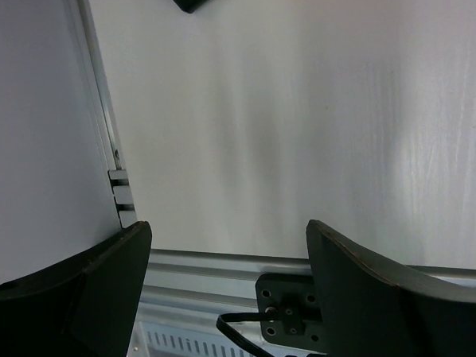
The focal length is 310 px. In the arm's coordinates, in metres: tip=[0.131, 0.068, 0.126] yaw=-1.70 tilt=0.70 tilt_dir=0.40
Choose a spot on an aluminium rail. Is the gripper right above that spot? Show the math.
Aluminium rail: at (206, 267)
Going straight down, the gripper lands at: (286, 174)
Error right in the image ≈ -0.078 m
Error up in the image ≈ -0.104 m
Image right, in the arm's axes = (cos(yaw), sin(yaw)) = (cos(-1.70), sin(-1.70)) = (-0.129, -0.992)
Image up, in the arm's axes = (-sin(yaw), cos(yaw)) = (0.992, -0.129)
Move = error right × image right + error up × image up = -0.078 × (-0.129, -0.992) + (-0.104) × (0.992, -0.129) = (-0.093, 0.091) m
New position = tip + move = (0.131, 0.068) + (-0.093, 0.091) = (0.038, 0.159) m
Length of the move = √((-0.093)² + 0.091²) = 0.130 m
Lined up (within 0.02 m)? 0.130 ≥ 0.02, so no
